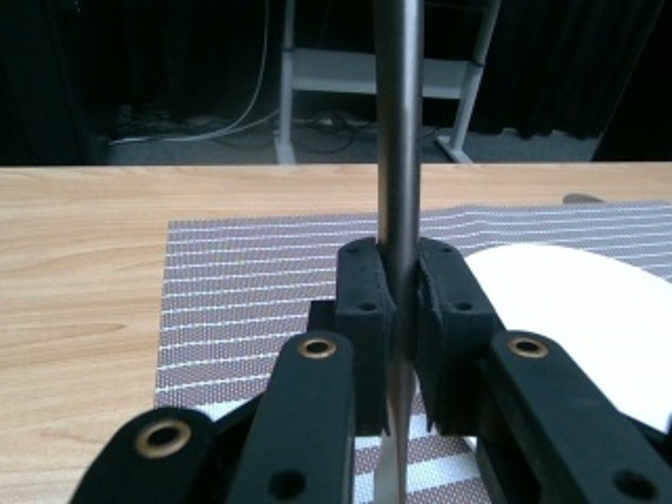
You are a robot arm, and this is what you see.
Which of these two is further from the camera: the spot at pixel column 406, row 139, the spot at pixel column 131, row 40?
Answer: the spot at pixel column 131, row 40
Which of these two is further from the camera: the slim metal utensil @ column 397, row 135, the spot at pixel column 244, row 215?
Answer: the spot at pixel column 244, row 215
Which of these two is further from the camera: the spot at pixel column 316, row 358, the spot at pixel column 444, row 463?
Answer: the spot at pixel column 444, row 463
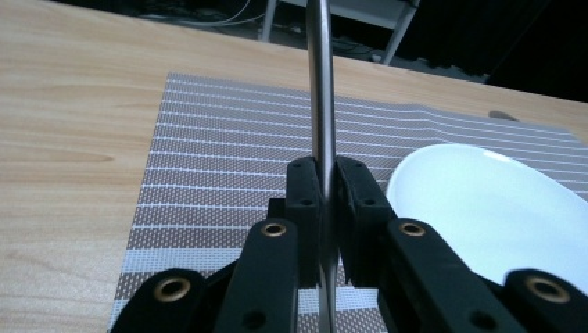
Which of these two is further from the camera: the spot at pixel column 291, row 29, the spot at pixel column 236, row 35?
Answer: the spot at pixel column 291, row 29
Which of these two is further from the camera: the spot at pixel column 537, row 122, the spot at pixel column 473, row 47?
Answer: the spot at pixel column 473, row 47
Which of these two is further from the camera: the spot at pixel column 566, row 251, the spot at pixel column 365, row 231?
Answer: the spot at pixel column 566, row 251
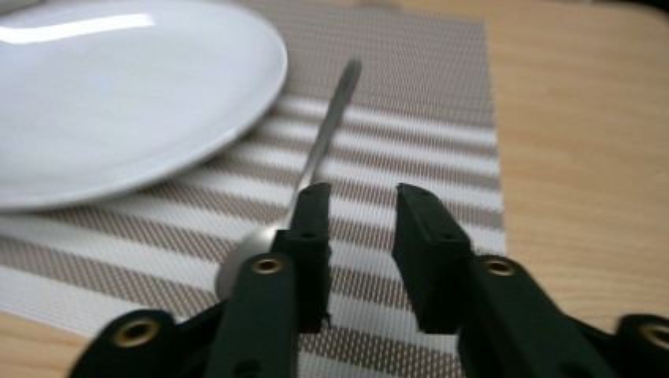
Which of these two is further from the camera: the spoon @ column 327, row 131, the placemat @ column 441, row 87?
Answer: the placemat
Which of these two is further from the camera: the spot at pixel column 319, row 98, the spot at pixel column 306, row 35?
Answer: the spot at pixel column 306, row 35
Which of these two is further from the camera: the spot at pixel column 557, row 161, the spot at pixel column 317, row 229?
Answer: the spot at pixel column 557, row 161
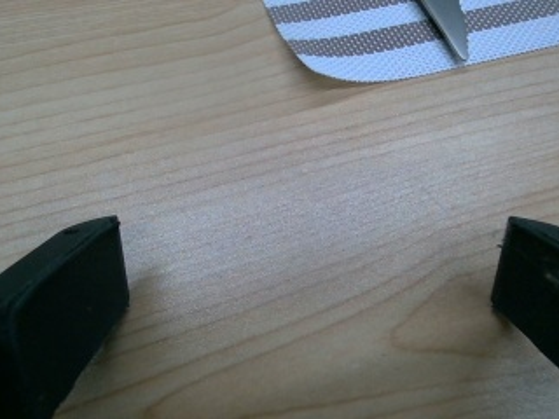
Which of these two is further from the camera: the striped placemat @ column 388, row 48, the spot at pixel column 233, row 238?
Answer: the striped placemat @ column 388, row 48
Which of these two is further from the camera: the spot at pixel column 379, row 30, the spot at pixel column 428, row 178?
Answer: the spot at pixel column 379, row 30
